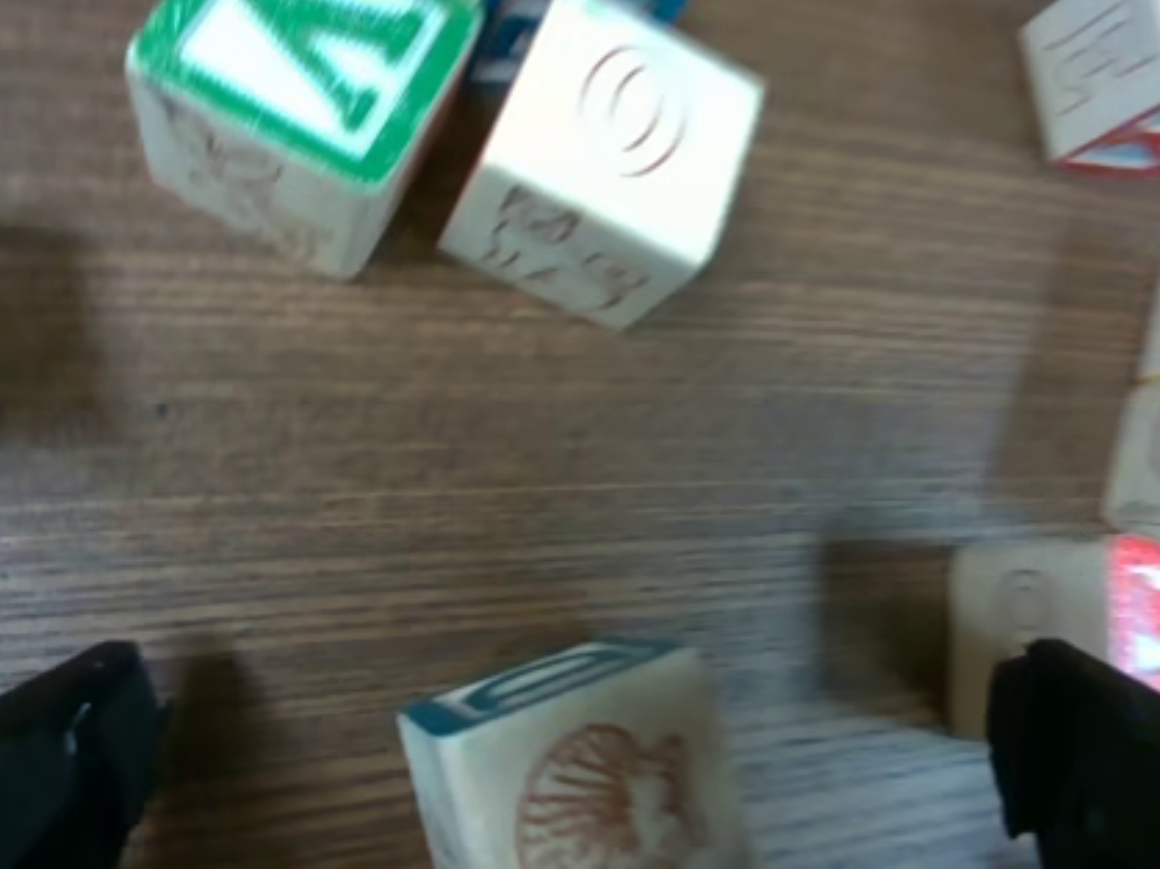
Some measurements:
The estimated depth of the pale cube at 591,217 from the camera is 0.11 m.
Width-wise, the pale cube at 591,217 comes in at 0.03 m.
From the lens, the horse cube at 1155,51 is about 0.16 m away.
